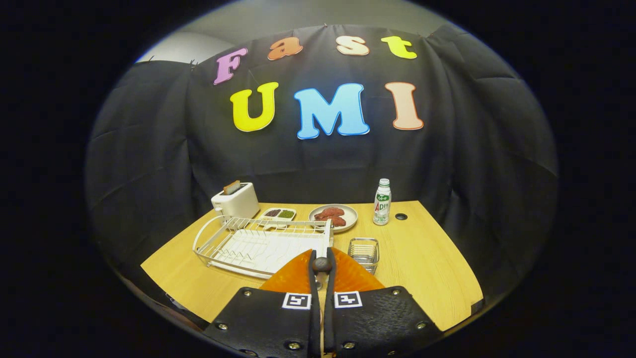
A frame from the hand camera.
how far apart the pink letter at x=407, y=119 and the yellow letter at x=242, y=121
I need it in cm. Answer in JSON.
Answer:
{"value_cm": 85.4}
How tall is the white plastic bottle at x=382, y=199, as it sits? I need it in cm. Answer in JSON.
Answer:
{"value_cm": 19.6}
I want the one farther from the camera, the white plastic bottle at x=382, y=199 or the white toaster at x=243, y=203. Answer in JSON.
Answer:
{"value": "white toaster"}
